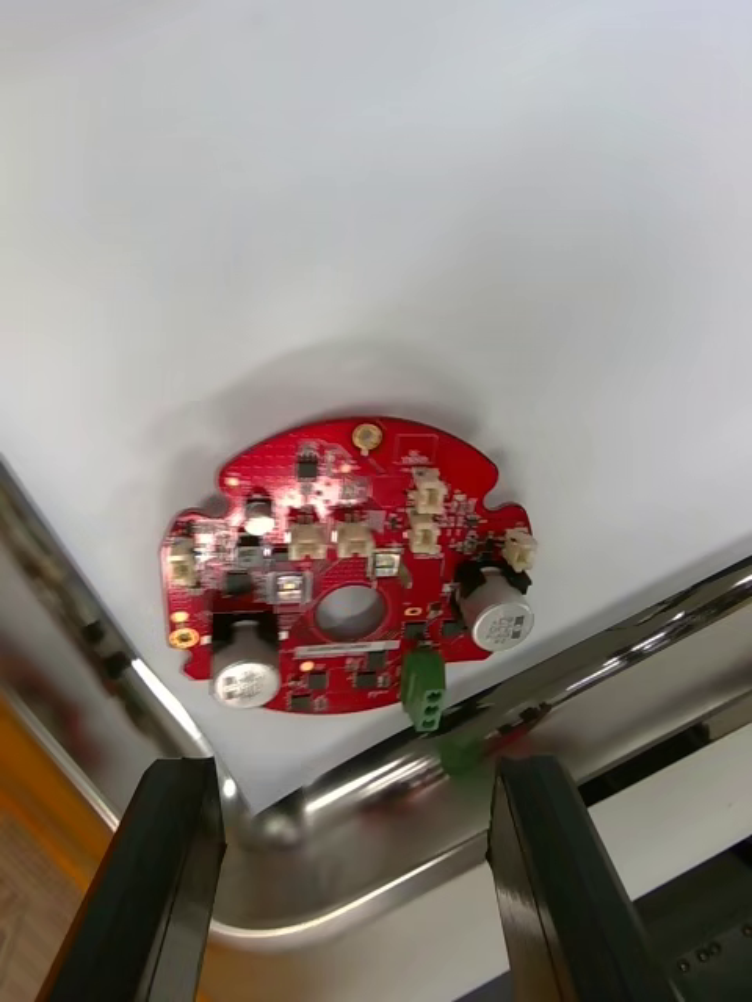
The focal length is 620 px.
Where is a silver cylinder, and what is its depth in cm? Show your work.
Location: (249, 669)
Edge pixels: (245, 623), (245, 708)
Size in pixels = 708 - 623 = 85 px
Actual size: about 2.0 cm
Distance = focal length * actual size / size in pixels = 620 * 2.0 / 85 = 14.6 cm
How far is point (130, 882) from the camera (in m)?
0.077
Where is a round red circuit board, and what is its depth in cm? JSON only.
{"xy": [400, 512], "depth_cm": 14.6}
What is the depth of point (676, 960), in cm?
41.1
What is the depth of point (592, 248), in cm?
14.8
